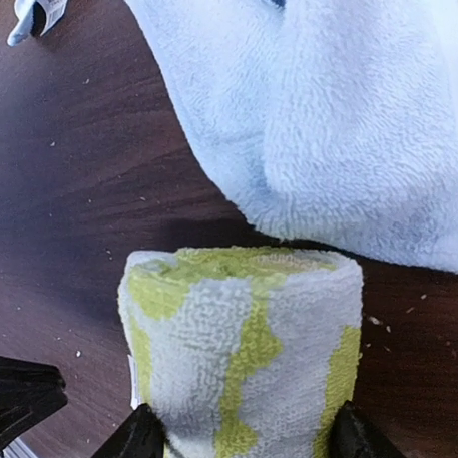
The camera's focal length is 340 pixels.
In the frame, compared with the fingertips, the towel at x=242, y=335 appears higher.
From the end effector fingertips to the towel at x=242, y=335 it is 1.8 in.
